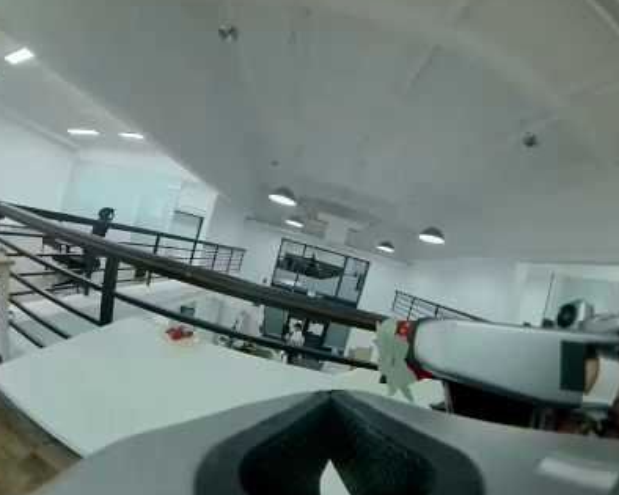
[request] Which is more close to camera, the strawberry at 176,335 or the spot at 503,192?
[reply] strawberry at 176,335
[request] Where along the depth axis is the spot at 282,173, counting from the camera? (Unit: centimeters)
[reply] 635
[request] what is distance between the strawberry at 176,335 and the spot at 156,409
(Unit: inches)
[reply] 15
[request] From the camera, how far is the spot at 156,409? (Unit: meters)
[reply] 0.43
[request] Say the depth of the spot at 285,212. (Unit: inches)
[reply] 321
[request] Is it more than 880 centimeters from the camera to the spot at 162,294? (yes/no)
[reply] no
